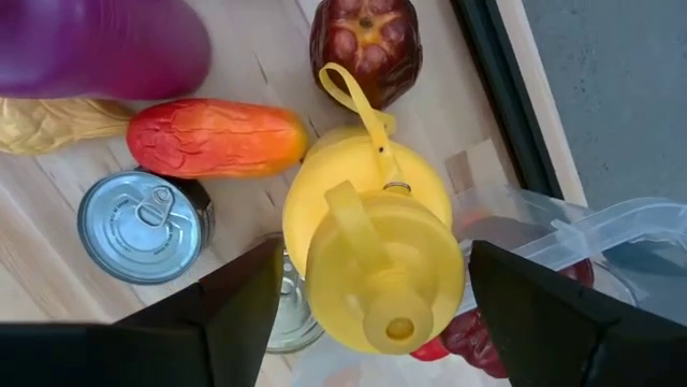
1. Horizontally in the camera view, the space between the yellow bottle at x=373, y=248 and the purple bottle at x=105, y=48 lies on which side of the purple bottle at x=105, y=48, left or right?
right
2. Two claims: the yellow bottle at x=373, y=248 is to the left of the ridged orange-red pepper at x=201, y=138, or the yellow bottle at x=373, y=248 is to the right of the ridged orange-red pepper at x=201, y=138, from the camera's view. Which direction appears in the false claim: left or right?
left
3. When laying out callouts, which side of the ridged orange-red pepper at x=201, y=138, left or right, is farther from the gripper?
left
